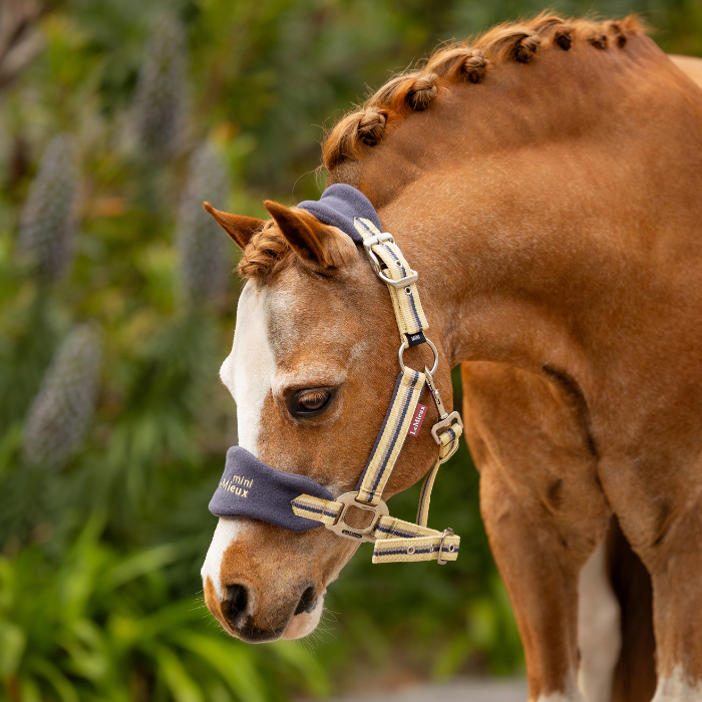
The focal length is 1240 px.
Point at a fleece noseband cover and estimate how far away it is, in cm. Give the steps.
Pixel: (262, 491)
Endpoints: (220, 480), (333, 498)
Apparent size = √((333 - 220)² + (498 - 480)²) = 114 px
True size ≈ 11.5 cm
Distance = focal length × true size / apparent size = 1240 × 11.5 / 114 = 125.1 cm
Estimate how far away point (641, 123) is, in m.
1.365
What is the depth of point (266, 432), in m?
1.253
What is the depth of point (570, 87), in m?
1.352
